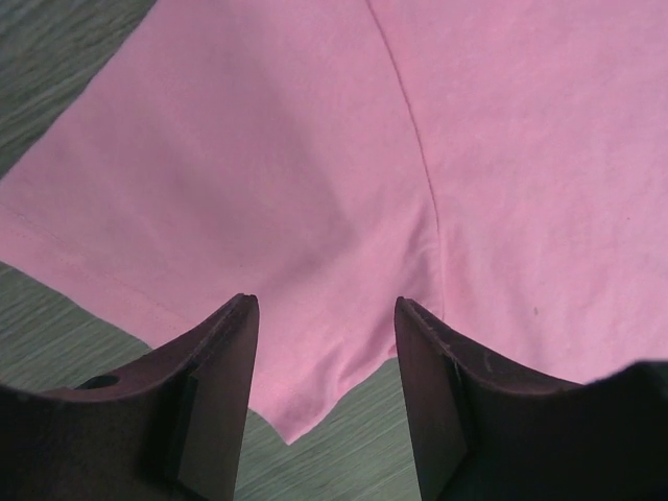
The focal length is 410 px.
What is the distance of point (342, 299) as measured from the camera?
0.207 m

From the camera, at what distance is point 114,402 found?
0.049m

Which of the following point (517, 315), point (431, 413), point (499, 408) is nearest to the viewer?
point (499, 408)

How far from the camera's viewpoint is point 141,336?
19.5cm

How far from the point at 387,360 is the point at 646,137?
176 millimetres

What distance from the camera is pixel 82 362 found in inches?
7.65

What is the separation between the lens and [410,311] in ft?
0.396

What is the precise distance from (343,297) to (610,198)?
0.493ft

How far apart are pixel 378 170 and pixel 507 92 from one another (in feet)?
0.226

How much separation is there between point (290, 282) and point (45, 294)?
0.109 m

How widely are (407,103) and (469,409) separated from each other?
5.67 inches

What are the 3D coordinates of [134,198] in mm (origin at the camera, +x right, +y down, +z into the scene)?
(-85, -23, 173)

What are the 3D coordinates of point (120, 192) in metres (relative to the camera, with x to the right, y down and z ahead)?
(-0.090, -0.025, 0.171)

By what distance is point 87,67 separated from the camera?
15.3 cm

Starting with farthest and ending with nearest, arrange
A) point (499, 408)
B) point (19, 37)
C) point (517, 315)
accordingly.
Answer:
point (517, 315), point (19, 37), point (499, 408)

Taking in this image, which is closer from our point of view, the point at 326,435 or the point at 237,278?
the point at 237,278

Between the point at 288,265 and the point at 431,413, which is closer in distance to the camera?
the point at 431,413

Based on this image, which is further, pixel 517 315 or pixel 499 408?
pixel 517 315

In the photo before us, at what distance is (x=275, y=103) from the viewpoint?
0.170 meters

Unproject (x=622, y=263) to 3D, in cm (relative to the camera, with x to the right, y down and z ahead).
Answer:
(16.4, 0.6, 23.1)

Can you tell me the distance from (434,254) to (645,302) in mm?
145

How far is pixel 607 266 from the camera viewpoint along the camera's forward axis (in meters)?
0.230

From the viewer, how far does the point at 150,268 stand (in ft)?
0.605
